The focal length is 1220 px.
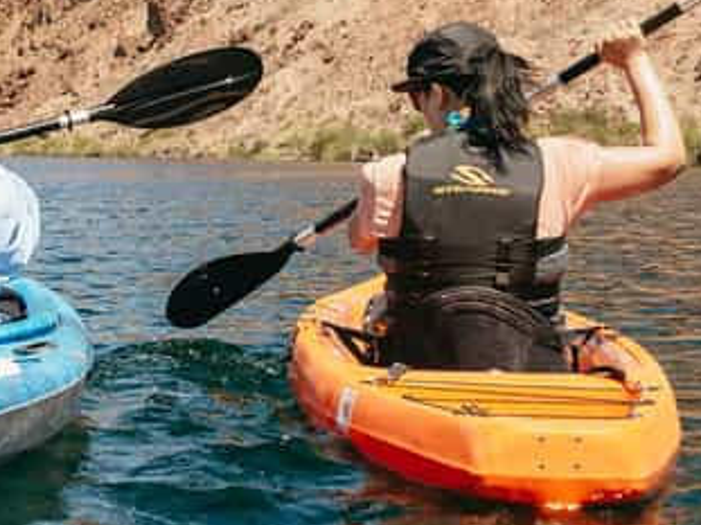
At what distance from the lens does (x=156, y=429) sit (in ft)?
22.8

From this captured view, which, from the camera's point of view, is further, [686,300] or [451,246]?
[686,300]

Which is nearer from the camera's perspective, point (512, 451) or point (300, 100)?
point (512, 451)

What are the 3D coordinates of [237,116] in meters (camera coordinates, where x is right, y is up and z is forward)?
(-6.69, 8.73, 72.28)

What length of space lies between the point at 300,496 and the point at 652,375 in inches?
73.0

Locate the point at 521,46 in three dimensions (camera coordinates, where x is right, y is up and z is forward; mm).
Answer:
(8226, 10635, 61115)

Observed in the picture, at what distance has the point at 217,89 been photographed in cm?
851

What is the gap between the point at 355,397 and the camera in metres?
6.21

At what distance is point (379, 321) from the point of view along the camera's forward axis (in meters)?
7.41

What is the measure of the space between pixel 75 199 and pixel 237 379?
23.2 metres

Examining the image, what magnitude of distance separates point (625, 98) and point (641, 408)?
4673 cm

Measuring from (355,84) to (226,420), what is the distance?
61981 mm

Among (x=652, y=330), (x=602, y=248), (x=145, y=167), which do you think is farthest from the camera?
(x=145, y=167)

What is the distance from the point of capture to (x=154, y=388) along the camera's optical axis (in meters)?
8.05

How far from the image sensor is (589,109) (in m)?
50.7

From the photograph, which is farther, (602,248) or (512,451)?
(602,248)

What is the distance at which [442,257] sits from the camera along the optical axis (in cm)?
603

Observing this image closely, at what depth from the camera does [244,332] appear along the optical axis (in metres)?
10.4

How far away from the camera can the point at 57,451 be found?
628cm

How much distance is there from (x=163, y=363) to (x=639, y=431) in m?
4.19

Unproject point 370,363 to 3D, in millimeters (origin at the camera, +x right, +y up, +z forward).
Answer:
(99, -580, 7263)

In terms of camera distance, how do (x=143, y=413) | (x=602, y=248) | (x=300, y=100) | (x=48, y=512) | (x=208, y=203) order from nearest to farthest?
1. (x=48, y=512)
2. (x=143, y=413)
3. (x=602, y=248)
4. (x=208, y=203)
5. (x=300, y=100)

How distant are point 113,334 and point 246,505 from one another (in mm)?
4682
